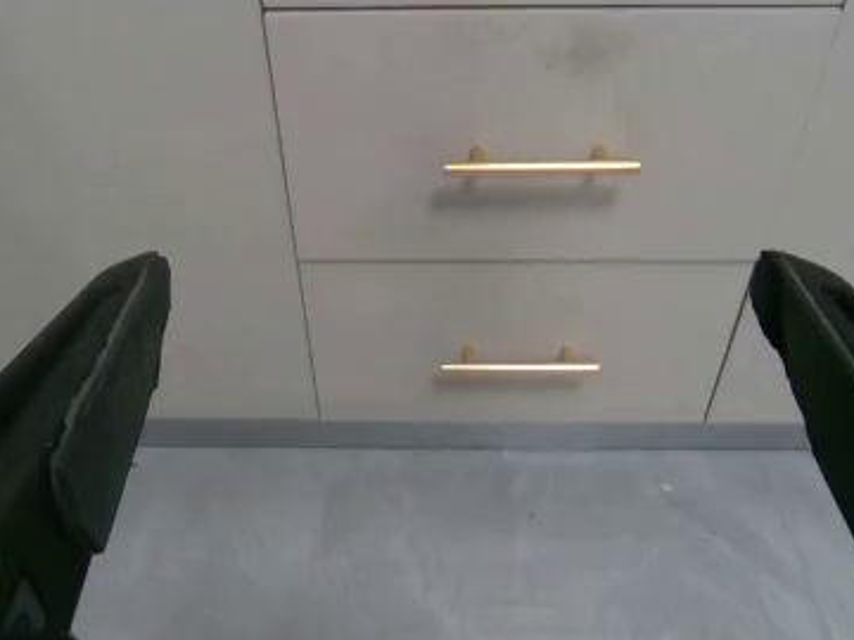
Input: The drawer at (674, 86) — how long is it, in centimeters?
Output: 40.7 centimeters
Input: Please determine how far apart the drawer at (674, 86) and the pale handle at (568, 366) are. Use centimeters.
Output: 31.2 centimeters
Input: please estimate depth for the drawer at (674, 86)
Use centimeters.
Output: 58.3 centimeters
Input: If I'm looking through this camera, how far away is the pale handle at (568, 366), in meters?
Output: 0.789 meters
